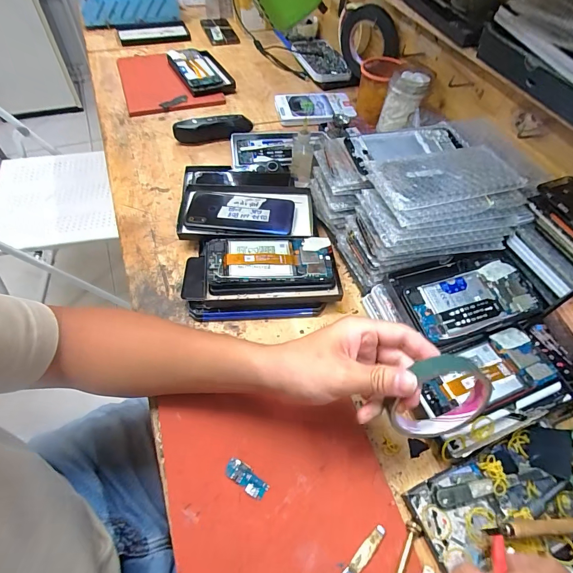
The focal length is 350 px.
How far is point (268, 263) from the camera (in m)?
0.461
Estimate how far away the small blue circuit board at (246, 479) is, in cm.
33.9
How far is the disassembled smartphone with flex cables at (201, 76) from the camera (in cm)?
78.9
